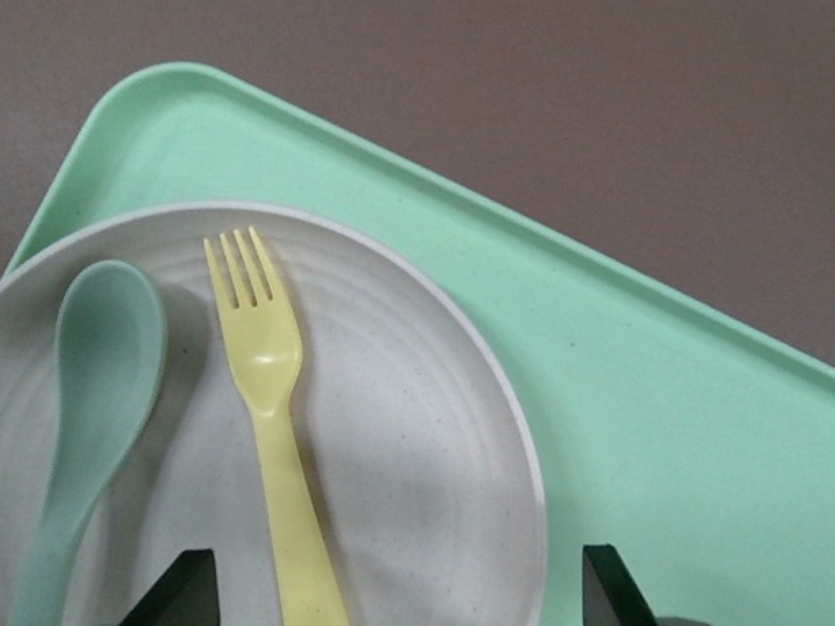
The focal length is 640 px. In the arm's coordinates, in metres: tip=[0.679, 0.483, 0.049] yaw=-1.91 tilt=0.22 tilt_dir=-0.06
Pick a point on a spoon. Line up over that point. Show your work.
Spoon: at (113, 318)
Going straight down, the gripper lands at: (416, 528)
Gap right in the picture ≈ -0.087 m
Gap up in the picture ≈ 0.067 m
Picture right, in the arm's axes = (cos(yaw), sin(yaw)) = (cos(-1.91), sin(-1.91)) = (-0.333, -0.943)
Picture up, in the arm's axes = (-sin(yaw), cos(yaw)) = (0.943, -0.333)
Move = gap right × picture right + gap up × picture up = -0.087 × (-0.333, -0.943) + 0.067 × (0.943, -0.333) = (0.092, 0.060) m
Goal = tip + move = (0.679, 0.483) + (0.092, 0.060) = (0.771, 0.543) m
Length of the move = √(0.092² + 0.060²) = 0.110 m
Lined up before the move (within 0.02 m)? 0.110 ≥ 0.02, so no
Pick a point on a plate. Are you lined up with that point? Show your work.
Plate: at (415, 443)
Going straight down, the gripper lands at: (416, 528)
Gap right in the picture ≈ 0.000 m
Gap up in the picture ≈ 0.028 m
Picture right, in the arm's axes = (cos(yaw), sin(yaw)) = (cos(-1.91), sin(-1.91)) = (-0.333, -0.943)
Picture up, in the arm's axes = (-sin(yaw), cos(yaw)) = (0.943, -0.333)
Move = gap right × picture right + gap up × picture up = 0.000 × (-0.333, -0.943) + 0.028 × (0.943, -0.333) = (0.026, -0.009) m
Goal = tip + move = (0.679, 0.483) + (0.026, -0.009) = (0.705, 0.474) m
Length of the move = √(0.026² + (-0.009)²) = 0.028 m
Lined up (within 0.02 m)? 0.028 ≥ 0.02, so no
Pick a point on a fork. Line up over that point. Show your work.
Fork: at (259, 320)
Going straight down, the gripper lands at: (416, 528)
Gap right in the picture ≈ -0.046 m
Gap up in the picture ≈ 0.067 m
Picture right, in the arm's axes = (cos(yaw), sin(yaw)) = (cos(-1.91), sin(-1.91)) = (-0.333, -0.943)
Picture up, in the arm's axes = (-sin(yaw), cos(yaw)) = (0.943, -0.333)
Move = gap right × picture right + gap up × picture up = -0.046 × (-0.333, -0.943) + 0.067 × (0.943, -0.333) = (0.078, 0.021) m
Goal = tip + move = (0.679, 0.483) + (0.078, 0.021) = (0.757, 0.504) m
Length of the move = √(0.078² + 0.021²) = 0.081 m
Lined up before the move (within 0.02 m)? 0.081 ≥ 0.02, so no
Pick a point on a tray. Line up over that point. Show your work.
Tray: at (778, 500)
Going straight down, the gripper lands at: (416, 528)
Gap right in the picture ≈ 0.118 m
Gap up in the picture ≈ 0.006 m
Picture right, in the arm's axes = (cos(yaw), sin(yaw)) = (cos(-1.91), sin(-1.91)) = (-0.333, -0.943)
Picture up, in the arm's axes = (-sin(yaw), cos(yaw)) = (0.943, -0.333)
Move = gap right × picture right + gap up × picture up = 0.118 × (-0.333, -0.943) + 0.006 × (0.943, -0.333) = (-0.034, -0.113) m
Goal = tip + move = (0.679, 0.483) + (-0.034, -0.113) = (0.645, 0.370) m
Length of the move = √((-0.034)² + (-0.113)²) = 0.118 m
Lined up before the move (within 0.02 m)? 0.118 ≥ 0.02, so no
